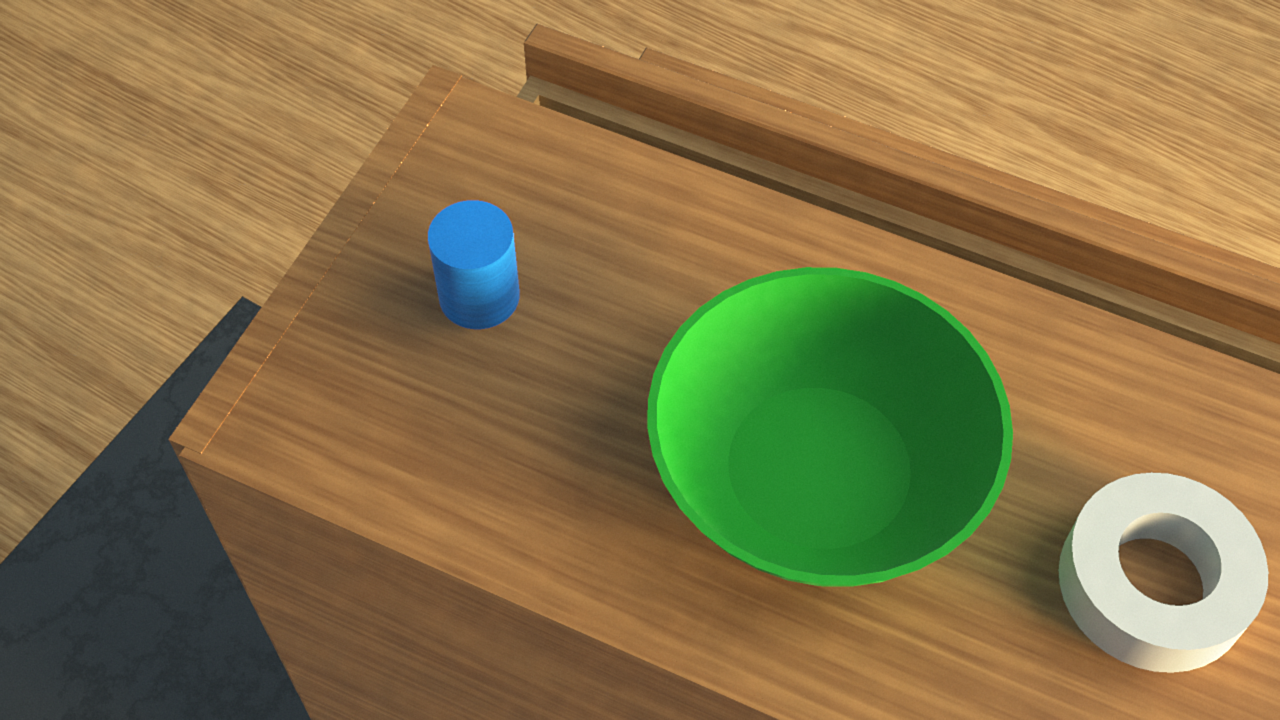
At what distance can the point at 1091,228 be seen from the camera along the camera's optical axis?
2.012 feet

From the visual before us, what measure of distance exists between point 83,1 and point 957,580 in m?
2.404

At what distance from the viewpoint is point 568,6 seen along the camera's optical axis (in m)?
2.602

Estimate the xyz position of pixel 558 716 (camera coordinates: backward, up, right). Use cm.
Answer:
(-59.3, -13.1, -3.0)

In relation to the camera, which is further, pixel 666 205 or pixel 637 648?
pixel 666 205

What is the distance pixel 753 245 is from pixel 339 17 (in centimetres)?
212.8

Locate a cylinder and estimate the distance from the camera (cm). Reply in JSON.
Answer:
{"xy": [474, 264], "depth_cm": 54.0}

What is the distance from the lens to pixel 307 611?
0.627 m

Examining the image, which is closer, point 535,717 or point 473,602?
point 473,602

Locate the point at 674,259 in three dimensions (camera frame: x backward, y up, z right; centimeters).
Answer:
(-58.7, 3.7, 1.3)

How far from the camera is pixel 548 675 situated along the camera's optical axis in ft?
1.836

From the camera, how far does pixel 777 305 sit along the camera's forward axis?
0.543 meters

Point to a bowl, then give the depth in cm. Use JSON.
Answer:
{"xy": [830, 426], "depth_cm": 54.6}

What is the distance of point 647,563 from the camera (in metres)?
0.523

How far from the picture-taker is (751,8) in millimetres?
2601

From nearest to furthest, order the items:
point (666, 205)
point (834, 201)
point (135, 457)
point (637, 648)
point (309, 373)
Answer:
point (637, 648) < point (309, 373) < point (666, 205) < point (834, 201) < point (135, 457)

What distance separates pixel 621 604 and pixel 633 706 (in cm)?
5.0

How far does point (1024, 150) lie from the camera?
244.9 cm

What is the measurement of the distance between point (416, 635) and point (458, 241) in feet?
0.490
